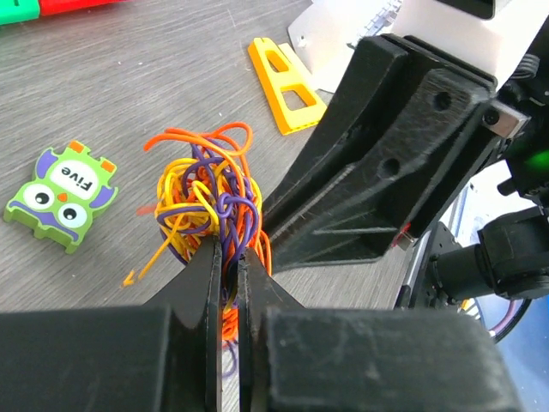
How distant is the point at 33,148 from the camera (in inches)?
9.71

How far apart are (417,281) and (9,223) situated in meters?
0.442

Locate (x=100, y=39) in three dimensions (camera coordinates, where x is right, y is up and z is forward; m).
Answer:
(-0.158, 0.152, 0.322)

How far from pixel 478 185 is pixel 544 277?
37.9 centimetres

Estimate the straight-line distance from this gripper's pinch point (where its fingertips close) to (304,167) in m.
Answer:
0.059

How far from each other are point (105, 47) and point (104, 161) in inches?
5.17

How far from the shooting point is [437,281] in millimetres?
491

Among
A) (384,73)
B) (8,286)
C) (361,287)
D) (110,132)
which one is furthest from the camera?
(361,287)

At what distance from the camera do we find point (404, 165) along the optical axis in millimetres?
161

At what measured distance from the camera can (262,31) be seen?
19.76 inches

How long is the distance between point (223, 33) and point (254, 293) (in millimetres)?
425

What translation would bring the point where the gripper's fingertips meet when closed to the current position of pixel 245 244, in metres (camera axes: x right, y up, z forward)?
(0.007, 0.005, -0.014)

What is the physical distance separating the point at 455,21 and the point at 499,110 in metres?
0.042

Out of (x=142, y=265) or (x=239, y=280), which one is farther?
(x=142, y=265)

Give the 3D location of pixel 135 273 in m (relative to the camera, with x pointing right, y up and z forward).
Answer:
(-0.101, -0.049, 0.260)

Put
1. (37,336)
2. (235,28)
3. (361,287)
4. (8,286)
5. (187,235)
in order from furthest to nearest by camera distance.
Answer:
(235,28)
(361,287)
(8,286)
(187,235)
(37,336)

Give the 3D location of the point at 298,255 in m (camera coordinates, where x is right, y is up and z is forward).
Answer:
(0.011, -0.025, 0.187)

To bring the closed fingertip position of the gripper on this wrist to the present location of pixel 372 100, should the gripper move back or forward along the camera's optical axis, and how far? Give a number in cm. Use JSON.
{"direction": "forward", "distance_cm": 2.3}

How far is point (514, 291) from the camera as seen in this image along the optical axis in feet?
1.406

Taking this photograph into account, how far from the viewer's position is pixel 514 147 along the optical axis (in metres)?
0.240

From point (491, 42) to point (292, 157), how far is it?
0.931 feet

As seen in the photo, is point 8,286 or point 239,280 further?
point 8,286

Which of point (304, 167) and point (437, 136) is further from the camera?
point (304, 167)

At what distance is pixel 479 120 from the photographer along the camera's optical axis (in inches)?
6.35

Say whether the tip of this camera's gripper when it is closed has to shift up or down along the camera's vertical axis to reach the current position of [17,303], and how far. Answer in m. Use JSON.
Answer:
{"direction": "down", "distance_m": 0.039}

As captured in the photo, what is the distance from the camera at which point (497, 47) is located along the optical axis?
15.6cm

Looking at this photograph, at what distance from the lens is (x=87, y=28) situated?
316 mm
